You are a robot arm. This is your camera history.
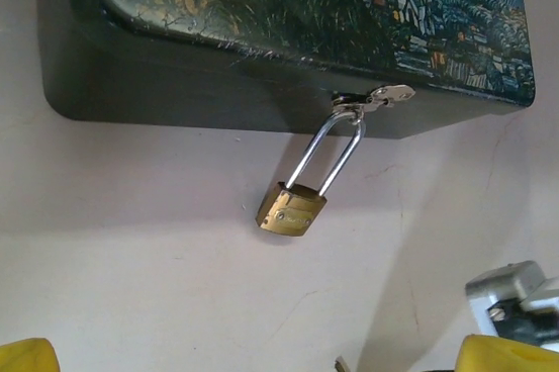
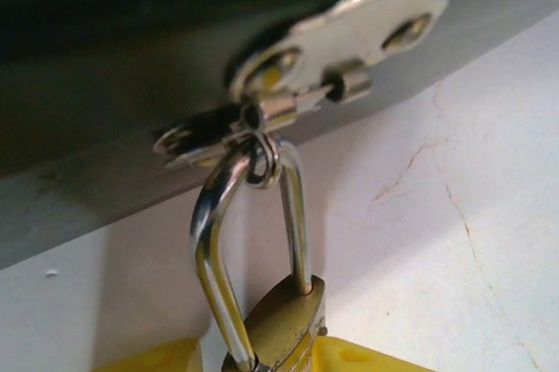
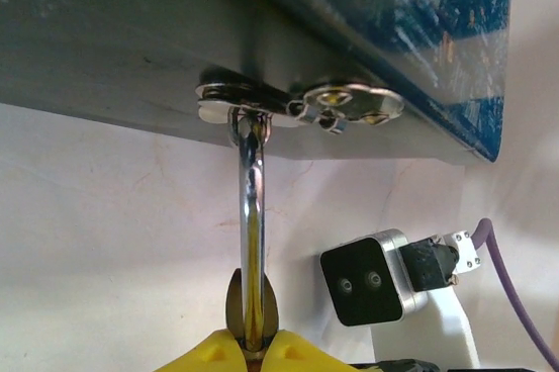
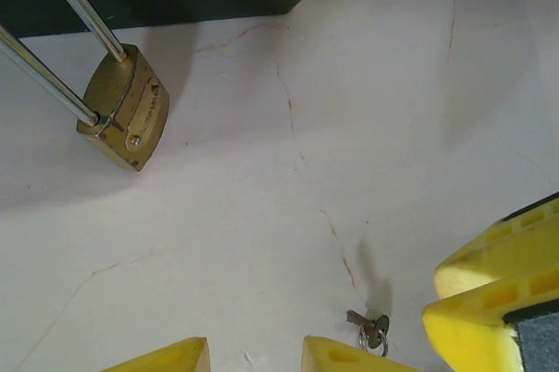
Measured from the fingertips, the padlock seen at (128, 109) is 7.4 cm away.
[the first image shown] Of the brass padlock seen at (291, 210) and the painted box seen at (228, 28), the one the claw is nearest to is the painted box.
